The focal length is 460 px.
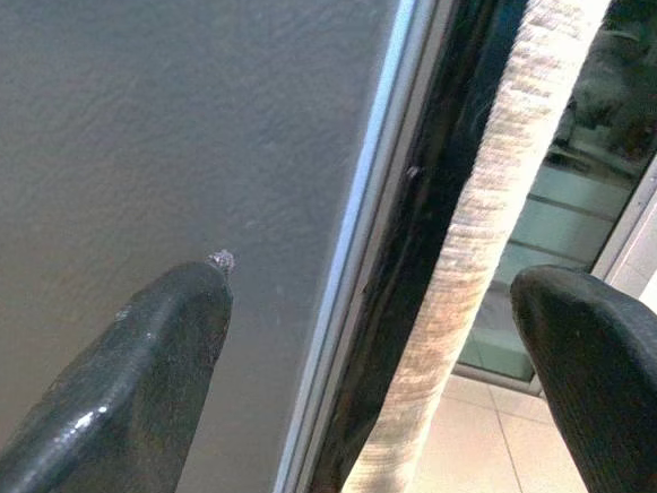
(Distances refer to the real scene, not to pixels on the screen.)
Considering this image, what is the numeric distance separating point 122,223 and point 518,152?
92 millimetres

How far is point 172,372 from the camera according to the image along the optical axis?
0.231ft

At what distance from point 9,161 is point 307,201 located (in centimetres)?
6.9

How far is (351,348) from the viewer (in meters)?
0.13

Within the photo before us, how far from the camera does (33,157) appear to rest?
10.6cm

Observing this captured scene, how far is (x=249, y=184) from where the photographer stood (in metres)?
0.10

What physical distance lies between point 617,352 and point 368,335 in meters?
0.07

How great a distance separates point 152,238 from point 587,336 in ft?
0.30

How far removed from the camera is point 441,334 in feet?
0.41

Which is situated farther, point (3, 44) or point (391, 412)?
point (391, 412)

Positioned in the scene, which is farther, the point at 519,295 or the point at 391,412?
the point at 391,412

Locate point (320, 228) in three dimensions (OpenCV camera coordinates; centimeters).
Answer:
(-0.2, -0.4, 11.0)

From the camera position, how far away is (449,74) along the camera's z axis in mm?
92

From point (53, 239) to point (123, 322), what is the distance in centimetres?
5.9

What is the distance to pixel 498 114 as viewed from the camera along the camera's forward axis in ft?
0.31

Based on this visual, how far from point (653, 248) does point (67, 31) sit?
1185mm

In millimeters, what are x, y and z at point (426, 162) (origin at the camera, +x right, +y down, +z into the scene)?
(21, -18, 99)

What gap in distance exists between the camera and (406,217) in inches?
4.17

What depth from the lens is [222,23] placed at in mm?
92

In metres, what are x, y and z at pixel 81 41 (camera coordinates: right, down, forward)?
(-0.051, -0.042, 0.096)
